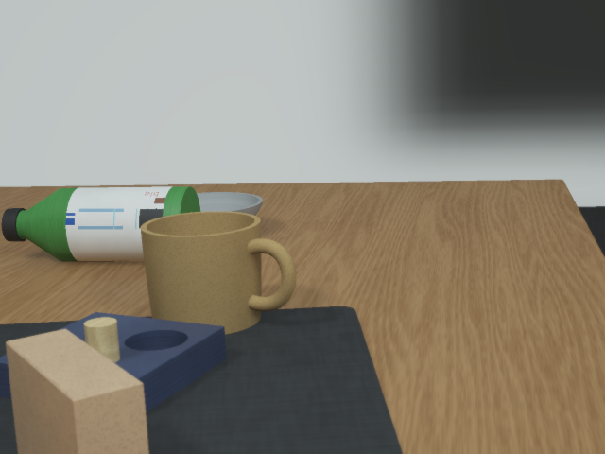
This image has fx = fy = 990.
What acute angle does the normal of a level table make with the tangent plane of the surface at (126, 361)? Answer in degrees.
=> 90
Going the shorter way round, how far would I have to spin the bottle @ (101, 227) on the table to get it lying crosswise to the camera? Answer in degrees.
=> 10
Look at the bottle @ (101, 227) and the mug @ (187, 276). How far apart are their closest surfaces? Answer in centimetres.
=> 11.0
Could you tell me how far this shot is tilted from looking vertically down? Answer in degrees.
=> 78
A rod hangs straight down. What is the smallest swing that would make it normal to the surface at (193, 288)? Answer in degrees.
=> 87
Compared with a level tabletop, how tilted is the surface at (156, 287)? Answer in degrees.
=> 87
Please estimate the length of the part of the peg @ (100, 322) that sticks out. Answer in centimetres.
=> 2.2
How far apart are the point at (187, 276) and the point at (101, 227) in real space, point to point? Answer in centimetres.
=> 22.1
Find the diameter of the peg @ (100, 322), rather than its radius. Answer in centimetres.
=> 1.8
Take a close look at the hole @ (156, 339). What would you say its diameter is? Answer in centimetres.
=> 3.8
